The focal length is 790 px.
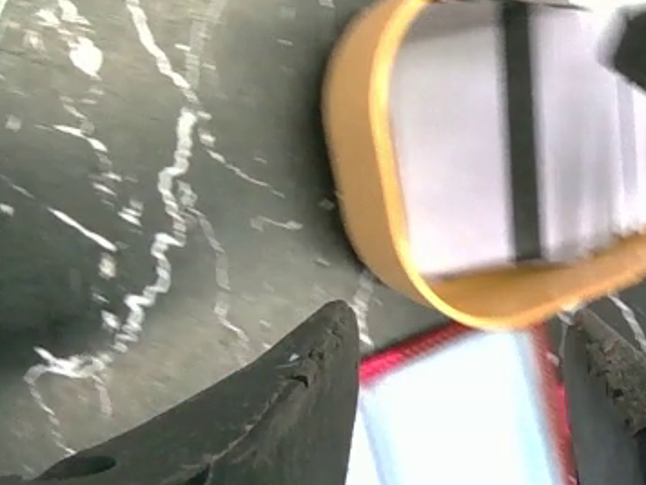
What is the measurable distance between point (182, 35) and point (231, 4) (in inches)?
0.65

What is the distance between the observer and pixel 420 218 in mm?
243

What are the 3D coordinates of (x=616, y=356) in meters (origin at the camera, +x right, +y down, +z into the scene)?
(0.042, 0.017, 0.109)

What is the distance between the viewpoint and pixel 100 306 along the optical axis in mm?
224

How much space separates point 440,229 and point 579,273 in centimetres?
5.1

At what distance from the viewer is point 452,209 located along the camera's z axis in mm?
246

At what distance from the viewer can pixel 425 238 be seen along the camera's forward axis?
244 millimetres

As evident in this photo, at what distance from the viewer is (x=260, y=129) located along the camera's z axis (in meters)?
0.234

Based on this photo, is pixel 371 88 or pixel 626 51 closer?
pixel 626 51

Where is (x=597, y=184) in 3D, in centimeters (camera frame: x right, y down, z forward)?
(9.4, -2.0, 25.8)

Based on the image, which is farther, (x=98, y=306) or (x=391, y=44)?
(x=98, y=306)

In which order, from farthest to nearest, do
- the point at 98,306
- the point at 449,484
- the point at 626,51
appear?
1. the point at 449,484
2. the point at 98,306
3. the point at 626,51

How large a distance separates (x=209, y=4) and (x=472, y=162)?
9.0cm

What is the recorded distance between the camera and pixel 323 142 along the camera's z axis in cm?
24.2

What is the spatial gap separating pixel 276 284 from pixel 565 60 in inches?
4.64

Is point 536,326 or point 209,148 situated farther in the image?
point 536,326

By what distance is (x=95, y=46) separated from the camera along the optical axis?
21.6cm

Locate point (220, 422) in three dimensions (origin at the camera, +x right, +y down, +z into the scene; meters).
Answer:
(-0.011, 0.021, 0.094)

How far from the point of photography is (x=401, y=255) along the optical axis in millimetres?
214

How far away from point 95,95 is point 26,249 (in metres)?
0.043

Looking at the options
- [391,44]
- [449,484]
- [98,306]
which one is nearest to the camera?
[391,44]

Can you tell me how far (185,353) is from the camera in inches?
9.22

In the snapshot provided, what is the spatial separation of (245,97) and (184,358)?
76mm
